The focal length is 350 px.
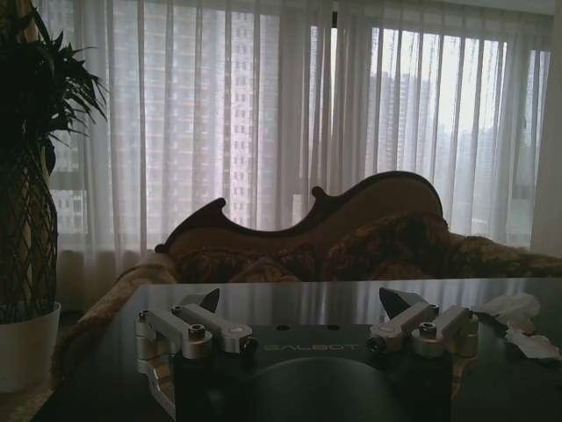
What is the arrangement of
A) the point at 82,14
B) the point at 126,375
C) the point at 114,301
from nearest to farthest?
the point at 126,375, the point at 114,301, the point at 82,14

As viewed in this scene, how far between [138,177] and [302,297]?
2049 mm

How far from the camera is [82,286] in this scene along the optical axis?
2396mm

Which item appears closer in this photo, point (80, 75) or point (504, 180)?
point (80, 75)

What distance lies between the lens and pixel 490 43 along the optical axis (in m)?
2.724

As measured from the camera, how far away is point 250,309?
56.3cm

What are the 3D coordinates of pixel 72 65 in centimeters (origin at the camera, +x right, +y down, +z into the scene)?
(-97.6, -69.9, 160.4)

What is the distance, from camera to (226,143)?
7.994 feet

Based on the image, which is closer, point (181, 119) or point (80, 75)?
point (80, 75)

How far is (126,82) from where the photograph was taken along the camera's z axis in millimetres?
2286

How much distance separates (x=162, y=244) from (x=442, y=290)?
4.901ft

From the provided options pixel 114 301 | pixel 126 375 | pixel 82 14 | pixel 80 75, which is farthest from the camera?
pixel 82 14

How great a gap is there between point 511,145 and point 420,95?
0.933 metres

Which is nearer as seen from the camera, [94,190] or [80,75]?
[80,75]

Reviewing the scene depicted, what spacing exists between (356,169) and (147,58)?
1650mm

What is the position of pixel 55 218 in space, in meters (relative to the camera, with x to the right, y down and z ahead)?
(-1.126, 0.016, 1.715)

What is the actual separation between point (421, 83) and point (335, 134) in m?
0.807

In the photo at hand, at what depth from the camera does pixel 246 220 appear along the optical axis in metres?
2.512

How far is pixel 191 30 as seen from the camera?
7.591 feet

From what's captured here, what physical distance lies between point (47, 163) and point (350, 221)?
5.398ft

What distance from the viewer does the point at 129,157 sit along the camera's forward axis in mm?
2338

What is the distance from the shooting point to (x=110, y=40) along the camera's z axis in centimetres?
224.3

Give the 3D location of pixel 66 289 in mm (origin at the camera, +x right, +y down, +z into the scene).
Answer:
(-1495, 517, 2388)
